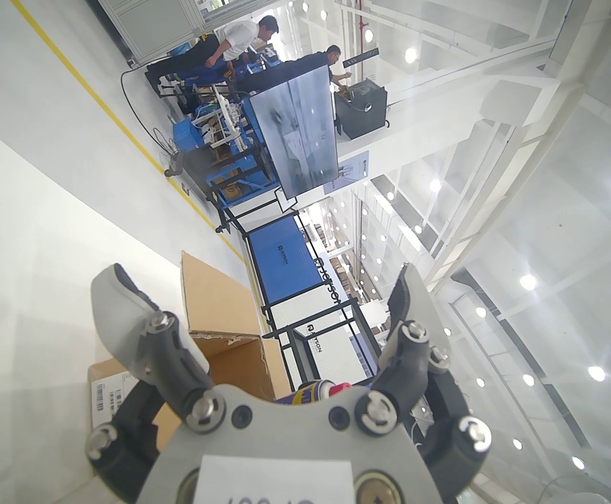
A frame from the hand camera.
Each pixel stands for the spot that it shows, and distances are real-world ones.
the spot at <263, 149> → the spot at <217, 378> length: 2.58 metres
the spot at <371, 287> → the spot at <349, 210> length: 3.13 metres
the spot at <466, 85> → the spot at <526, 269> length: 5.85 metres
depth of the spot at <217, 378>: 0.55 metres
the spot at <371, 287> camera distance: 8.85 metres
farther-by the spot at <526, 269> vs the spot at <263, 149>: 3.62 metres
depth reading for the spot at <466, 85>: 3.40 metres
distance from camera to the spot at <349, 210>: 8.10 metres
